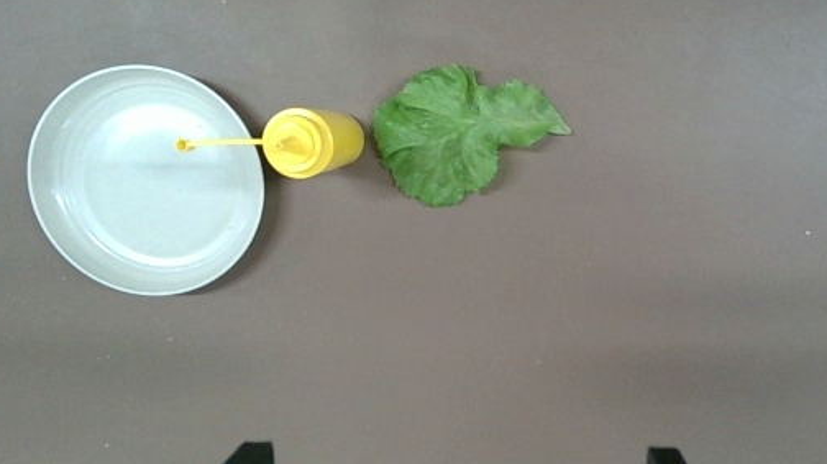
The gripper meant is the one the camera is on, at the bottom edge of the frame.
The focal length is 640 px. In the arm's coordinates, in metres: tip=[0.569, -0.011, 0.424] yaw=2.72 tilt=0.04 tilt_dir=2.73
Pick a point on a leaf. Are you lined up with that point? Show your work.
Leaf: at (440, 133)
Where the gripper would land: (475, 242)
Error right in the picture ≈ -0.028 m
Error up in the picture ≈ 0.099 m
Picture right, in the arm's axes = (cos(yaw), sin(yaw)) = (cos(2.72), sin(2.72)) = (-0.912, 0.409)
Picture up, in the arm's axes = (-sin(yaw), cos(yaw)) = (-0.409, -0.912)
Move = error right * picture right + error up * picture up = -0.028 * (-0.912, 0.409) + 0.099 * (-0.409, -0.912) = (-0.015, -0.102) m
Target = tip + move = (0.569, -0.011) + (-0.015, -0.102) = (0.554, -0.113) m
Distance to move = sqrt((-0.015)^2 + (-0.102)^2) = 0.103 m
Lined up (within 0.02 m)? 0.103 >= 0.02, so no
